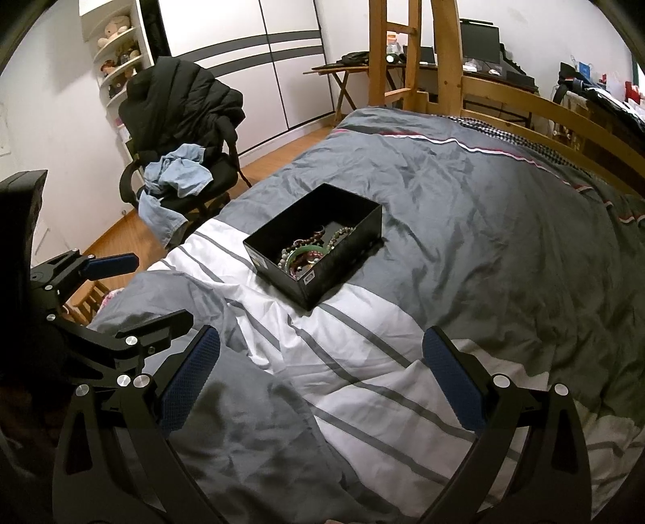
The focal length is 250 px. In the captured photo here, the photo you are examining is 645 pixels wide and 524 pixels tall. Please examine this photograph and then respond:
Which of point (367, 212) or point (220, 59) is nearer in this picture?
point (367, 212)

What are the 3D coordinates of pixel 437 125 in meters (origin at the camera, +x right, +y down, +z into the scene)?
(0.326, -0.382, 0.575)

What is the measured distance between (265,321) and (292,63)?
256.8cm

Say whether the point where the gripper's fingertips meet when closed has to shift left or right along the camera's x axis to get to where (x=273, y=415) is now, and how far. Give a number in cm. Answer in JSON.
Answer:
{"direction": "left", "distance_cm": 3.9}

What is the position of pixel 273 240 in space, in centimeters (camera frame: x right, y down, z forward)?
(-7.5, -3.2, 37.8)

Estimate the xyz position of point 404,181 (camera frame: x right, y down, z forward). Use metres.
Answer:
(0.164, -0.161, 0.466)

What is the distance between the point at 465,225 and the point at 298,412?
0.34 metres

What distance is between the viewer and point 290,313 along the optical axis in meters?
0.30

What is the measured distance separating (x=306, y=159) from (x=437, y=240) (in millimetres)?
410

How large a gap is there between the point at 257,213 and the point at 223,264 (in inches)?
5.36

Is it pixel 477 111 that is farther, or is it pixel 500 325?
pixel 477 111

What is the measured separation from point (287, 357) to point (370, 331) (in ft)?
0.31

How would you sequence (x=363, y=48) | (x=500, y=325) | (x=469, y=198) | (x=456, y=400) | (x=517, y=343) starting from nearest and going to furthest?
(x=456, y=400) < (x=517, y=343) < (x=500, y=325) < (x=469, y=198) < (x=363, y=48)

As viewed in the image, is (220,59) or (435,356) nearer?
(435,356)

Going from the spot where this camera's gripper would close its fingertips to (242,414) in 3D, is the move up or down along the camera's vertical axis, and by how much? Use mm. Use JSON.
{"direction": "down", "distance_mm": 77}

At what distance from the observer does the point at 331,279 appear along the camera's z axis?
332mm

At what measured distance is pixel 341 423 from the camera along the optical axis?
0.22 metres

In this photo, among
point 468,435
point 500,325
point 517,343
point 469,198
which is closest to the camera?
point 468,435

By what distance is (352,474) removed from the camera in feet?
0.57

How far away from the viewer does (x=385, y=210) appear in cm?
42.0

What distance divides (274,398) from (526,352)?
11.37 inches

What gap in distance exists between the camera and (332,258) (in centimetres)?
31.4

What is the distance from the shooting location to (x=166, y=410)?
0.06m

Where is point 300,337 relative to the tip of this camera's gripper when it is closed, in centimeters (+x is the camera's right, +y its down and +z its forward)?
(-2.5, 4.4, 12.3)

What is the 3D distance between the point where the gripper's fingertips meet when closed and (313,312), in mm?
166

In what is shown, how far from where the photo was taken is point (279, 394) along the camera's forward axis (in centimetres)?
18.4

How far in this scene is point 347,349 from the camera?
0.26 m
